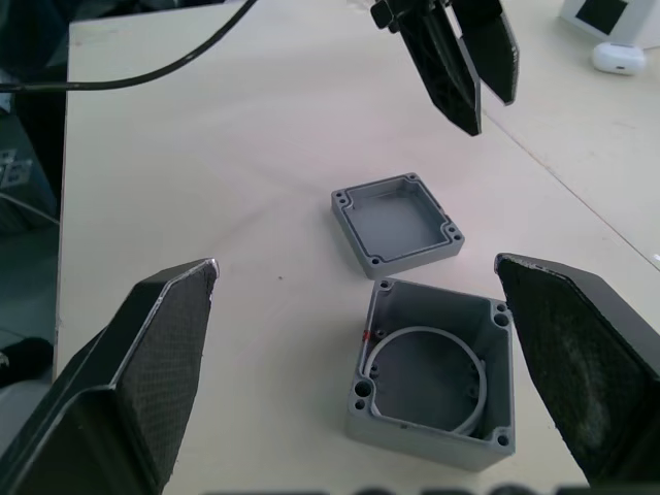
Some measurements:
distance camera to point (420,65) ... 20.6 cm.
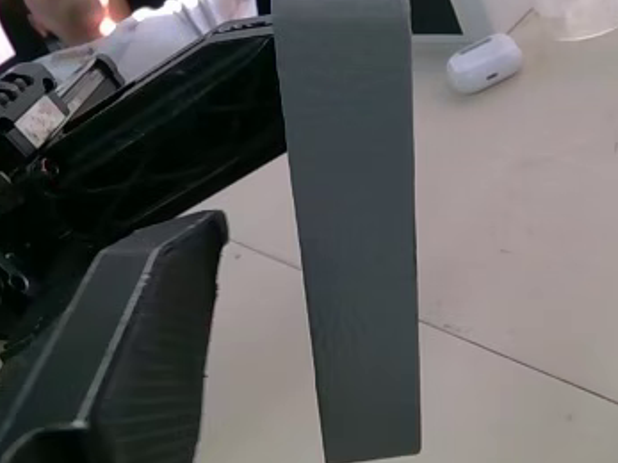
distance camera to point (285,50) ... 8.4 cm.
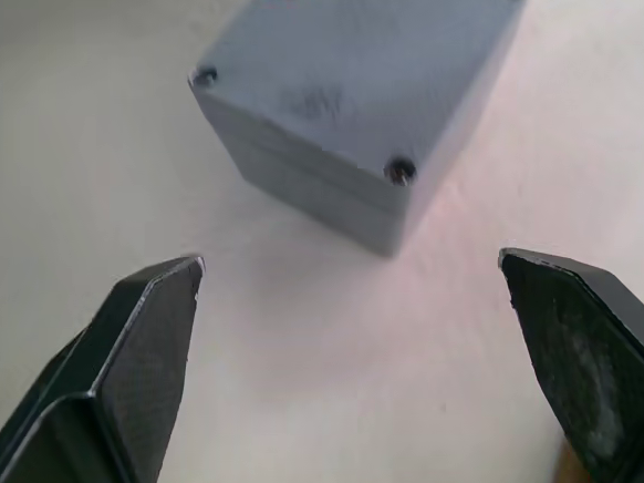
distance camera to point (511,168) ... 16.1 cm.
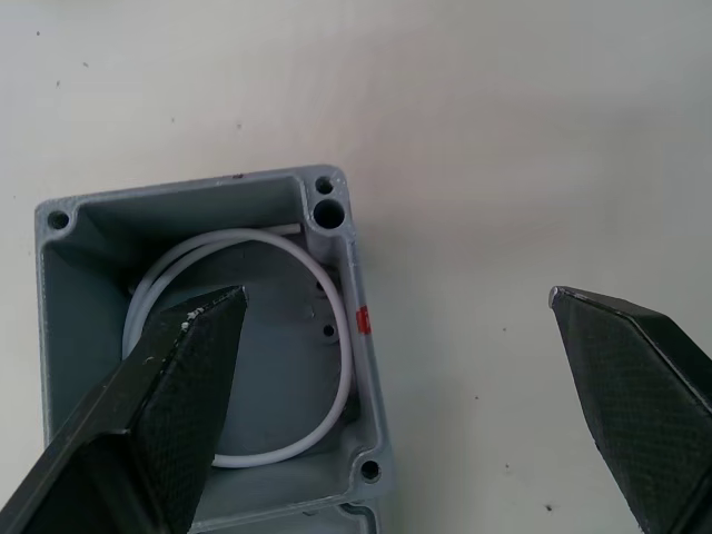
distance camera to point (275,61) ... 14.8 cm.
